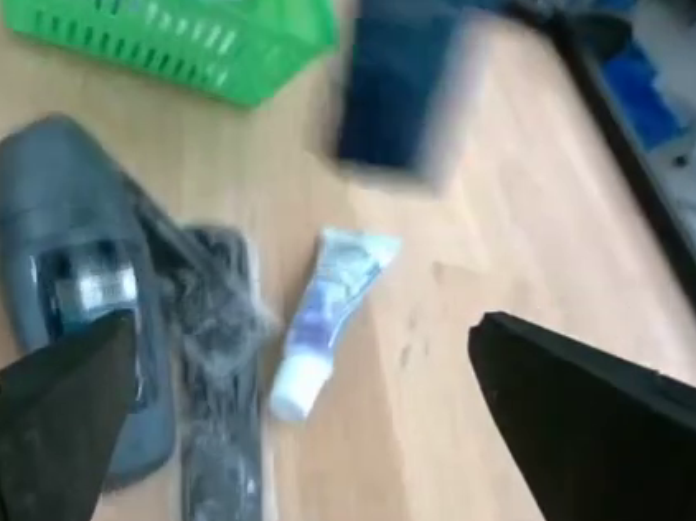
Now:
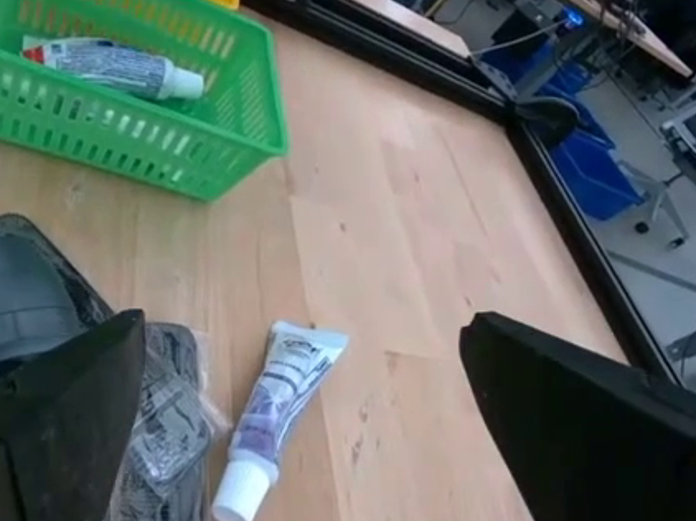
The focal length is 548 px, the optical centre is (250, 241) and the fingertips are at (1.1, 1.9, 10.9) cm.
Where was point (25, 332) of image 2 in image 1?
[84, 220]
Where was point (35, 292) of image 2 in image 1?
[91, 184]
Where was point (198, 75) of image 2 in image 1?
out of view
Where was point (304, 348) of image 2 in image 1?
[354, 253]
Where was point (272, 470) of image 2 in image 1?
[326, 368]
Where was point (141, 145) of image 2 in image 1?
[183, 44]
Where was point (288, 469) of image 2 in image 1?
[340, 367]
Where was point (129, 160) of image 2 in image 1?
[171, 62]
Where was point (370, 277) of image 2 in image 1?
[417, 189]
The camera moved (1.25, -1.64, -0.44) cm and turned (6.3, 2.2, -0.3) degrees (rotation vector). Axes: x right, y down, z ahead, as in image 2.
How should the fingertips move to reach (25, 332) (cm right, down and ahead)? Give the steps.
Match in image 1: (84, 220)
Lens distortion: small
With the camera's turn undone = (84, 220) rotated by (-6.3, -2.2, 0.3) degrees = (60, 280)
Disparity in y = 280 - 332 = -52 px
Pixels from centre = 280 - 241 = 39 px
Depth = (focal length * move down - pixels from centre * move ahead) / disparity = (548 * (-1.64) - 39 * (-0.44)) / (-52) = (-898.72 - (-17.16)) / (-52) = -881.56 / (-52) = 17.0 cm
Right of the camera = (x - centre x) * depth / focal length = (25 - 250) * 17.0 / 548 = -7.0 cm
Down from the camera = (y - centre y) * depth / focal length = (332 - 241) * 17.0 / 548 = 2.8 cm
From the fingertips = (right, down, depth) - fingertips = (-7.0, 2.8, 17.0) - (1.1, 1.9, 10.9) = (-8.1, 0.9, 6.1) cm
Between the fingers? no
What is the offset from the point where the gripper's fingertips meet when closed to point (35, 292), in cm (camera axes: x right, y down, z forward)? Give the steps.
Match in image 1: (91, 184)
Lens distortion: small
With the camera's turn undone = (91, 184) rotated by (-6.3, -2.2, 0.3) degrees = (69, 243)
Disparity in y = 243 - 292 = -49 px
Pixels from centre = 243 - 241 = 2 px
Depth = (focal length * move down - pixels from centre * move ahead) / disparity = (548 * (-1.64) - 2 * (-0.44)) / (-49) = (-898.72 - (-0.88)) / (-49) = -897.84 / (-49) = 18.3 cm
Right of the camera = (x - centre x) * depth / focal length = (35 - 250) * 18.3 / 548 = -7.2 cm
Down from the camera = (y - centre y) * depth / focal length = (292 - 241) * 18.3 / 548 = 1.7 cm
From the fingertips = (right, down, depth) - fingertips = (-7.2, 1.7, 18.3) - (1.1, 1.9, 10.9) = (-8.3, -0.2, 7.4) cm
Between the fingers? no
